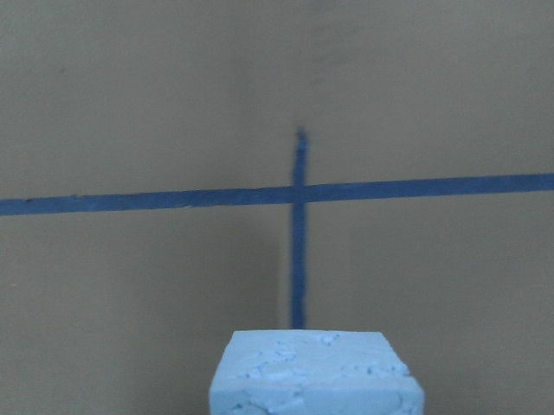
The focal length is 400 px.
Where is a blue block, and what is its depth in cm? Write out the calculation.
Position in the image: (273, 372)
Opposite edges: (216, 372), (409, 372)
Size in pixels = 409 − 216 = 193 px
Actual size ≈ 6.2 cm
Depth = focal length × actual size / size in pixels = 400 × 6.2 / 193 = 12.8 cm
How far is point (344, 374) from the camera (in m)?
0.128
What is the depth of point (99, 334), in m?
0.242
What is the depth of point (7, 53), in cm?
24.4
